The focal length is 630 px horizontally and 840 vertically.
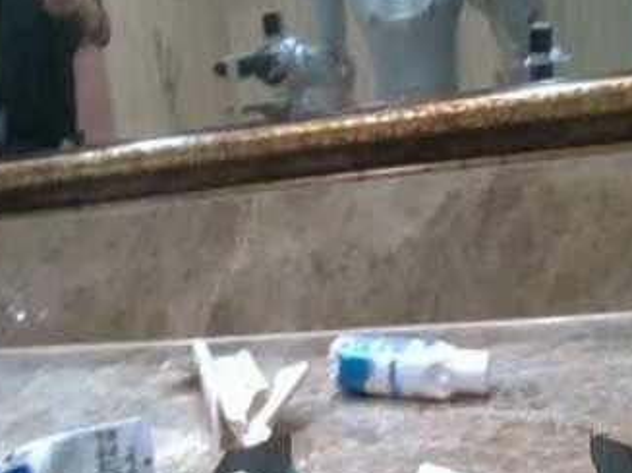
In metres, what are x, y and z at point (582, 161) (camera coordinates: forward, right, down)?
(0.574, 0.257, -0.055)

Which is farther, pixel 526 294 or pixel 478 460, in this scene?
pixel 526 294

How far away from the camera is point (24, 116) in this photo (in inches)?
67.40

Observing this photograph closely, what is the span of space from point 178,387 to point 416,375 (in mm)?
255

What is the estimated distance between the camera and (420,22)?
1.425 metres

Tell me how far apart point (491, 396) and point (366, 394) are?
112 millimetres

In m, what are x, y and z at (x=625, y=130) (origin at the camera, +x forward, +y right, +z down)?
(0.540, 0.283, -0.073)

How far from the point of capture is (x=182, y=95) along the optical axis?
101.67 inches

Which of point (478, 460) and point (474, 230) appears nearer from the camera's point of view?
point (478, 460)

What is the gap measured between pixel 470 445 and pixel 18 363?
1.896ft

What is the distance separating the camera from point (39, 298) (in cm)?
81.1

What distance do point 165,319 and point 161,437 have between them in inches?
8.22

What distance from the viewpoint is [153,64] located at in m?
2.552

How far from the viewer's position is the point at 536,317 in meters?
0.619

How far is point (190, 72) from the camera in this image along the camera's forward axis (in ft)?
8.432

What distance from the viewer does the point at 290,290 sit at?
70.5 cm

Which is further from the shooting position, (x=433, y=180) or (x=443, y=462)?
(x=433, y=180)

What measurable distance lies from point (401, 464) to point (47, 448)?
256mm

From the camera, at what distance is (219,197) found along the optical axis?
712 millimetres

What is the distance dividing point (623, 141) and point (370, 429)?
12.02 inches

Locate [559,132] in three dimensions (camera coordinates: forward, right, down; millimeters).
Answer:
(562, 228, -73)
